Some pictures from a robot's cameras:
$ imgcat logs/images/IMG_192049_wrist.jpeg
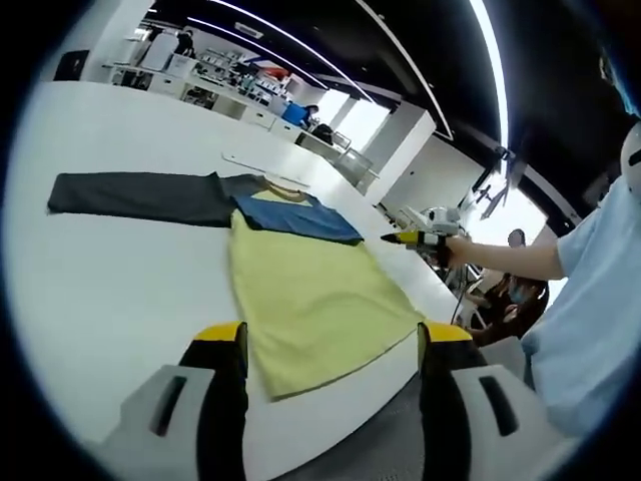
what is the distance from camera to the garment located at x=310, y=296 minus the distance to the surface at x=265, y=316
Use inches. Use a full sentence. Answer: The distance from the camera to the garment located at x=310, y=296 minus the distance to the surface at x=265, y=316 comes out to 2.7 inches.
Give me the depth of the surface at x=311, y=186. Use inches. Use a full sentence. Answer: The camera sees the surface at x=311, y=186 at a depth of 26.2 inches.
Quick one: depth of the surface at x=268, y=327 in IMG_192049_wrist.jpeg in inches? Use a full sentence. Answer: From where the picture was taken, the surface at x=268, y=327 in IMG_192049_wrist.jpeg is about 7.8 inches away.
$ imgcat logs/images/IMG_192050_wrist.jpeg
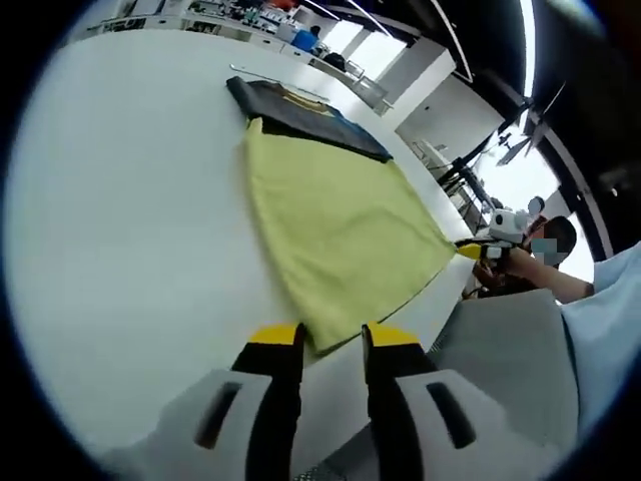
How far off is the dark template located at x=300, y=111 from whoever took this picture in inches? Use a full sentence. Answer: The estimated depth of the dark template located at x=300, y=111 from the camera is 12.3 inches.
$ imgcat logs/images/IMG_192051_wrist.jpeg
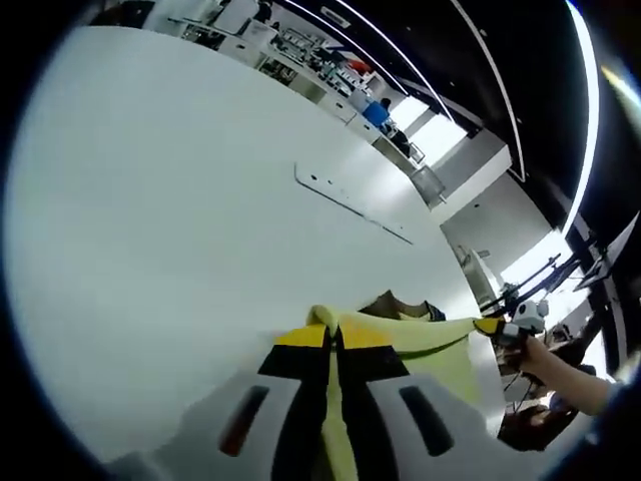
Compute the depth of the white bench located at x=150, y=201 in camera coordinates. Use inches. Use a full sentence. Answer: The white bench located at x=150, y=201 lies at roughly 4.4 inches from the camera.
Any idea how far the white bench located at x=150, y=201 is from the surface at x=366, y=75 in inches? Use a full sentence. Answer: A straight line from the white bench located at x=150, y=201 to the surface at x=366, y=75 would be 284.9 inches long.
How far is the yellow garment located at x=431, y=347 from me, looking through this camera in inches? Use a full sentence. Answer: In this image, the depth of the yellow garment located at x=431, y=347 is roughly 7.6 inches.
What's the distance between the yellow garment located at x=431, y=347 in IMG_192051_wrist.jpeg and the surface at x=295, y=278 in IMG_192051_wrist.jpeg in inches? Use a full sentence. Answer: The real-world distance between the yellow garment located at x=431, y=347 in IMG_192051_wrist.jpeg and the surface at x=295, y=278 in IMG_192051_wrist.jpeg is approximately 6.6 inches.
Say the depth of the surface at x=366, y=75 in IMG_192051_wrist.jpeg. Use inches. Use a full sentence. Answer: The camera is separated from the surface at x=366, y=75 in IMG_192051_wrist.jpeg by 204.8 inches.
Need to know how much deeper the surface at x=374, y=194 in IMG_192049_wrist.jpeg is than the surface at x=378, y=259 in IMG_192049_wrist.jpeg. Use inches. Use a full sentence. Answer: Subtracting the depth of the surface at x=378, y=259 in IMG_192049_wrist.jpeg from that of the surface at x=374, y=194 in IMG_192049_wrist.jpeg gives 161.2 inches.
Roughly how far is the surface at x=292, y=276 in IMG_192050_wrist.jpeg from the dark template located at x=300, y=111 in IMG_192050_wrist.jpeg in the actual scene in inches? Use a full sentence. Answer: The straight-line distance between the surface at x=292, y=276 in IMG_192050_wrist.jpeg and the dark template located at x=300, y=111 in IMG_192050_wrist.jpeg is 11.6 inches.
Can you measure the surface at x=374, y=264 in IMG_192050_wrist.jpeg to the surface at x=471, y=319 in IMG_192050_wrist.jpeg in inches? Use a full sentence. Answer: The segment joining the surface at x=374, y=264 in IMG_192050_wrist.jpeg and the surface at x=471, y=319 in IMG_192050_wrist.jpeg has a length of 7.4 inches.
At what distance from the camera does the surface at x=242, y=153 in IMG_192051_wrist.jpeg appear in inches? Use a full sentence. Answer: Seen from the camera, the surface at x=242, y=153 in IMG_192051_wrist.jpeg lies at a depth of 8.7 inches.
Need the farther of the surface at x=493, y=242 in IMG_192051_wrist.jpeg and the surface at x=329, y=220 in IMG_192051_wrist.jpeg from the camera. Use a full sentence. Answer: Comparing how far the surface at x=493, y=242 in IMG_192051_wrist.jpeg and the surface at x=329, y=220 in IMG_192051_wrist.jpeg are from the camera, the farther is the surface at x=493, y=242 in IMG_192051_wrist.jpeg.
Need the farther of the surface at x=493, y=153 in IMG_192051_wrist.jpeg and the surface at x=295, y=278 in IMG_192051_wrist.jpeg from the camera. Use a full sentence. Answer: Between the surface at x=493, y=153 in IMG_192051_wrist.jpeg and the surface at x=295, y=278 in IMG_192051_wrist.jpeg, the greater distance from the camera belongs to the surface at x=493, y=153 in IMG_192051_wrist.jpeg.
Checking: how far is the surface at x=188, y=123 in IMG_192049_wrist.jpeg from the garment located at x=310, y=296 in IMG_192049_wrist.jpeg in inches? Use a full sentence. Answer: The distance of the surface at x=188, y=123 in IMG_192049_wrist.jpeg from the garment located at x=310, y=296 in IMG_192049_wrist.jpeg is about 25.5 inches.
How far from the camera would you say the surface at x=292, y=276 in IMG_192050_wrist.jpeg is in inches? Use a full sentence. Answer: The distance between the camera and the surface at x=292, y=276 in IMG_192050_wrist.jpeg comes out to 5.5 inches.
